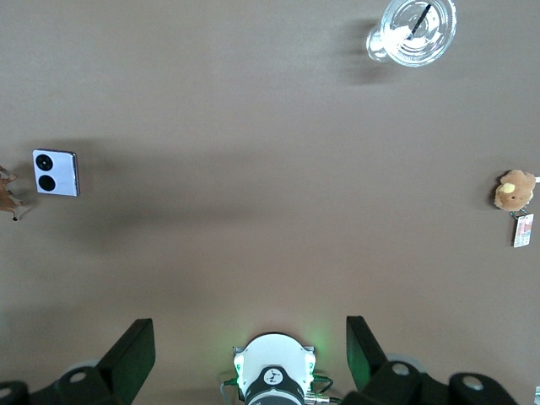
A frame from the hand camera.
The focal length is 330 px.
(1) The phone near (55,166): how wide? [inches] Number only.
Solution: 3.3
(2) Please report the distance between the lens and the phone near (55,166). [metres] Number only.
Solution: 0.614
